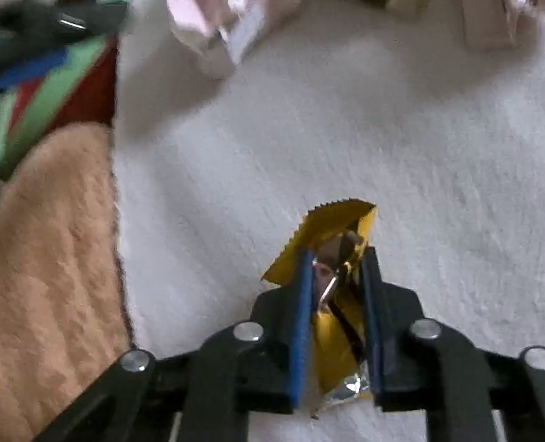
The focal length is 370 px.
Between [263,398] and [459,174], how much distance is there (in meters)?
0.113

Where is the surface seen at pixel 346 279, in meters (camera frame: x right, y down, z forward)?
(0.023, 0.019, 0.116)

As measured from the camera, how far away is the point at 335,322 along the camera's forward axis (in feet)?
0.364

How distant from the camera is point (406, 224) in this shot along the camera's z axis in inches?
5.61

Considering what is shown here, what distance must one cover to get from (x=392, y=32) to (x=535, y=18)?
2.87 inches

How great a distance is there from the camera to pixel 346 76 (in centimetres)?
16.6

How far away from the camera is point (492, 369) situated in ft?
0.222

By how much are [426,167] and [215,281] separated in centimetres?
11.2

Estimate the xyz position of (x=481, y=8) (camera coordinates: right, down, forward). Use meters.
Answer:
(0.090, -0.093, 0.125)

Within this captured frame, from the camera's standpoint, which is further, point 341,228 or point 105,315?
point 105,315

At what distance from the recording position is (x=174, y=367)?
0.081 meters

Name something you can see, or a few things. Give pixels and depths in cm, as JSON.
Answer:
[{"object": "gold foil wrapper", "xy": [332, 263], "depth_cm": 11.8}, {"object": "white tablecloth", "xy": [521, 161], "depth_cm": 12.1}, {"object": "beige fuzzy seat", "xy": [31, 269], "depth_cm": 18.6}]

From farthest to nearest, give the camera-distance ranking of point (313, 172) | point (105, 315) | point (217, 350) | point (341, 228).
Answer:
point (105, 315) > point (313, 172) > point (341, 228) > point (217, 350)

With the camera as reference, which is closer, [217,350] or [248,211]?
[217,350]

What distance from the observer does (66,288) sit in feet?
0.614

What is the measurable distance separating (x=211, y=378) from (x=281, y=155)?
0.124 meters

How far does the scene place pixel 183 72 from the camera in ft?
0.735

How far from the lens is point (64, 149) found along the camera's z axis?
0.223m
